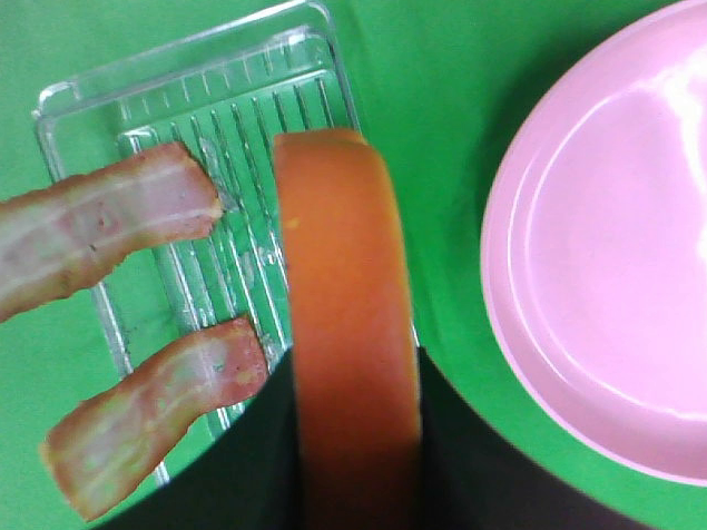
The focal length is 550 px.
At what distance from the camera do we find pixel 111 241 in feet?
0.844

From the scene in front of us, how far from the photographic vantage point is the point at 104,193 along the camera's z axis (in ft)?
0.846

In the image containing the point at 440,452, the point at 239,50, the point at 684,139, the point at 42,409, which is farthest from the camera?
the point at 42,409

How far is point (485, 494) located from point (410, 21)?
0.747ft

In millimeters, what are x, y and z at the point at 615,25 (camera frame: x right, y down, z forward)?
(114, -105, 237)

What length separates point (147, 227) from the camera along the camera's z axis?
280 mm

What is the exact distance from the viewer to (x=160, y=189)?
10.89 inches

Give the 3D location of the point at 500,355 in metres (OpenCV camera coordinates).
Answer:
(0.074, 0.046, 0.280)

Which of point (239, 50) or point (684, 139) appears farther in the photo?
point (239, 50)

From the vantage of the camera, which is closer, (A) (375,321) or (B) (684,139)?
(A) (375,321)

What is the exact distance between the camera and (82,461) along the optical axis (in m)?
0.226

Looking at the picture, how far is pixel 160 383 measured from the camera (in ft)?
0.887

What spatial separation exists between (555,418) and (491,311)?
0.057 meters

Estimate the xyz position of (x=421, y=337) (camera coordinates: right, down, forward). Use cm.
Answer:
(3.5, 3.7, 28.2)

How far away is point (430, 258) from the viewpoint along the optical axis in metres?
0.273

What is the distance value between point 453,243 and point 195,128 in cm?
14.0

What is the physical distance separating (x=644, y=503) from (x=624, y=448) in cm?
5.5

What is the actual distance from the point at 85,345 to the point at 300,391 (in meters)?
0.266

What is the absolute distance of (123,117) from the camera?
275 mm

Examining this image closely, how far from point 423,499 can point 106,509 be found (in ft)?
0.637

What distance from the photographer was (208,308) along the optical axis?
0.293 m

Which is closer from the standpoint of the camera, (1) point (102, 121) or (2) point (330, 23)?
(2) point (330, 23)

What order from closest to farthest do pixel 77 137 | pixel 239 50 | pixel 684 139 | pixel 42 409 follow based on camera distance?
pixel 684 139 → pixel 239 50 → pixel 77 137 → pixel 42 409
